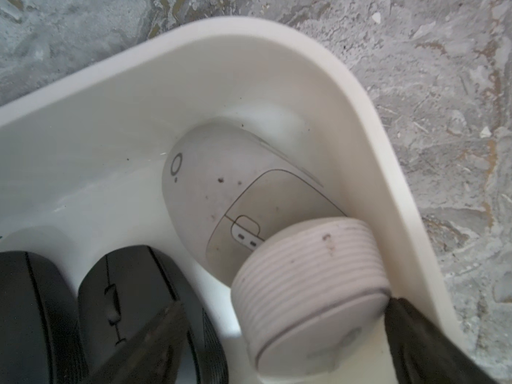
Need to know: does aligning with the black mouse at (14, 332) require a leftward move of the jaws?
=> Yes.
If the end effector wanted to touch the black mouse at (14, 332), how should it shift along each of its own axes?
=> Left 13.5 cm, down 3.5 cm, forward 1.3 cm.
